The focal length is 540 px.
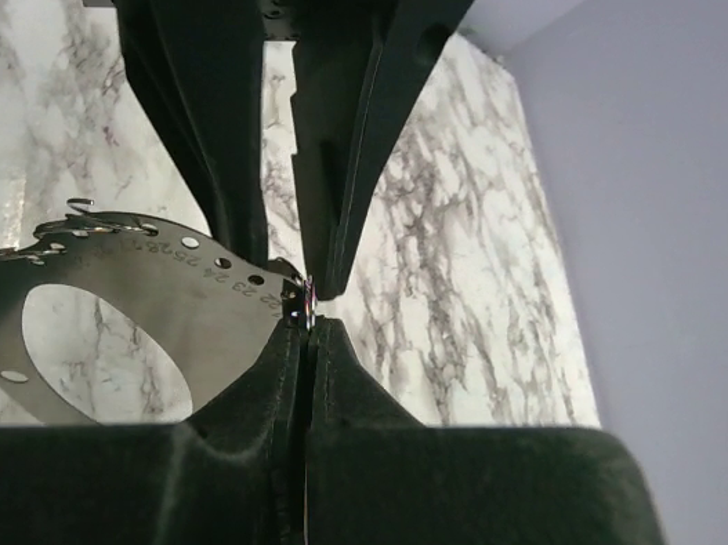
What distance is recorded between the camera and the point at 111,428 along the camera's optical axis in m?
0.033

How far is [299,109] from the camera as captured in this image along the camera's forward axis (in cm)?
15.5

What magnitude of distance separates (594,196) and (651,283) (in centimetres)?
14.6

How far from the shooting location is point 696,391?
0.642 meters

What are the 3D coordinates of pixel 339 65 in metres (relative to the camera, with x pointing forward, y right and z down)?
(0.126, -0.006, -0.049)

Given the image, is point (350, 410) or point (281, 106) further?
point (281, 106)

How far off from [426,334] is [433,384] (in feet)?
0.147

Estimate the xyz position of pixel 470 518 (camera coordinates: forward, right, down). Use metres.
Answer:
(0.030, 0.006, 0.013)

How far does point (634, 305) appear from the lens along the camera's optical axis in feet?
2.320

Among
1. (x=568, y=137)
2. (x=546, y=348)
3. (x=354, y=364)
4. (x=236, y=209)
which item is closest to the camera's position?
(x=354, y=364)

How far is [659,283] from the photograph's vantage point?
0.690m

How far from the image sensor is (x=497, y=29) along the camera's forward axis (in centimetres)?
85.9

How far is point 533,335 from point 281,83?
1.324 feet

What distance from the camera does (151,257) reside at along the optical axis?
0.455 feet

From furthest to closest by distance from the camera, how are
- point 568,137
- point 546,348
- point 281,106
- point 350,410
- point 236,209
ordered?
point 568,137, point 546,348, point 281,106, point 236,209, point 350,410

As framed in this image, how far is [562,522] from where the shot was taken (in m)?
0.030

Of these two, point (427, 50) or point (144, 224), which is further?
point (144, 224)

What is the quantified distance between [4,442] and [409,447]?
0.97 inches

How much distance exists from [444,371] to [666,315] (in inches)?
13.78

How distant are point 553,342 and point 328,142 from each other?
0.598m

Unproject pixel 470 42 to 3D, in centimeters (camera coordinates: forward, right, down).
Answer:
(85.8, 16.8, -36.7)

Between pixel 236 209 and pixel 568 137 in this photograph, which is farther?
pixel 568 137

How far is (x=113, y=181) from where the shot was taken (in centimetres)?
32.2
